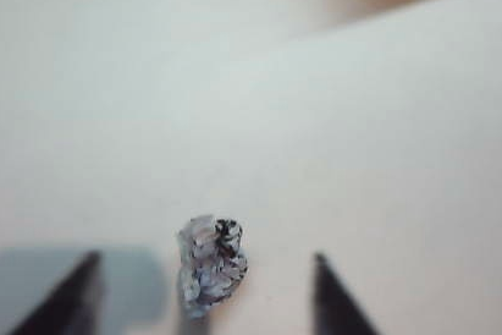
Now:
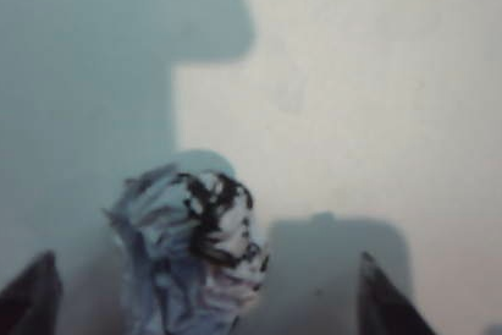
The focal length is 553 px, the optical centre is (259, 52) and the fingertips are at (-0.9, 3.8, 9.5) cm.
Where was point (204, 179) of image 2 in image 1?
[223, 218]
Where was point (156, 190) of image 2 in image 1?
[202, 222]
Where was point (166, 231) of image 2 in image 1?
[205, 241]
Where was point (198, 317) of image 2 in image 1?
[214, 282]
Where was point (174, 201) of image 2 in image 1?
[210, 226]
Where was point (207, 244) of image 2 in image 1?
[224, 242]
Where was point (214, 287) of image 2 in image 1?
[223, 268]
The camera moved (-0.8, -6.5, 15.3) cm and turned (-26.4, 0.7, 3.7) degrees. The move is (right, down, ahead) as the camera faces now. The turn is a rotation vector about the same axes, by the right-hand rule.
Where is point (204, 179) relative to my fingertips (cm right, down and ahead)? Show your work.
In image 1: (223, 218)
Lens distortion: small
Without the rotation = (223, 218) rotated by (26.4, -0.7, -3.7) degrees = (220, -40)
Shift in y = -40 - 179 = -219 px
Pixels from centre = -40 - 52 = -92 px
Depth = (focal length · move down - pixels from centre · move ahead) / shift = (553 · (-6.5) - (-92) · 15.3) / (-219) = (-3594.5 - (-1407.6)) / (-219) = -2186.9 / (-219) = 10.0 cm
Right of the camera = (x - centre x) · depth / focal length = (204 - 259) · 10.0 / 553 = -1.0 cm
Down from the camera = (y - centre y) · depth / focal length = (179 - 52) · 10.0 / 553 = 2.3 cm
From the fingertips = (right, down, depth) - fingertips = (-1.0, 2.3, 10.0) - (-0.9, 3.8, 9.5) = (-0.1, -1.5, 0.5) cm
Between the fingers? maybe
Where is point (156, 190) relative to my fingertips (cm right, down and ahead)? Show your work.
In image 1: (202, 222)
Lens distortion: small
Without the rotation = (202, 222) rotated by (26.4, -0.7, -3.7) degrees = (200, -35)
Shift in y = -35 - 190 = -225 px
Pixels from centre = -35 - 52 = -87 px
Depth = (focal length · move down - pixels from centre · move ahead) / shift = (553 · (-6.5) - (-87) · 15.3) / (-225) = (-3594.5 - (-1331.1)) / (-225) = -2263.4 / (-225) = 10.1 cm
Right of the camera = (x - centre x) · depth / focal length = (156 - 259) · 10.1 / 553 = -1.9 cm
Down from the camera = (y - centre y) · depth / focal length = (190 - 52) · 10.1 / 553 = 2.5 cm
From the fingertips = (right, down, depth) - fingertips = (-1.9, 2.5, 10.1) - (-0.9, 3.8, 9.5) = (-1.0, -1.3, 0.6) cm
Between the fingers? maybe
